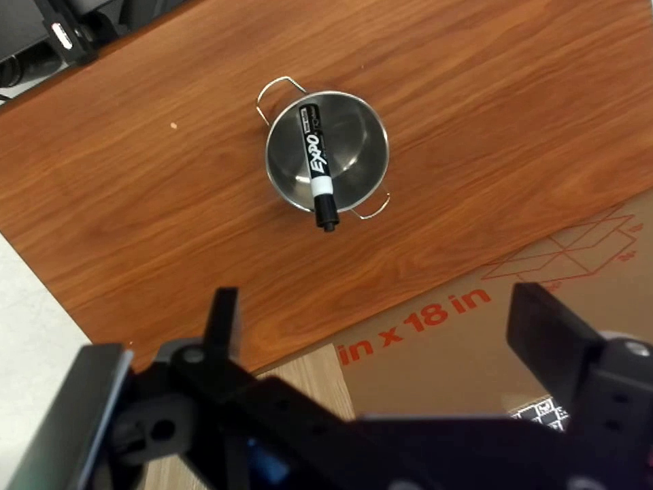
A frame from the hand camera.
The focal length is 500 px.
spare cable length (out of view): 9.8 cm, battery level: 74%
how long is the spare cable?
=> The spare cable is 9.8 cm long.
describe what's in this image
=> A black Expo marker rests across a small two-handled metal pot on a wood-grain surface, with brown cardboard and dark gripper parts toward the bottom.
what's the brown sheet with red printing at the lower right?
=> Cardboard
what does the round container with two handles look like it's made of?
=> Shiny metal, likely stainless steel
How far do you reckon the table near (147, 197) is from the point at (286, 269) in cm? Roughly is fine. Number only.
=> 15
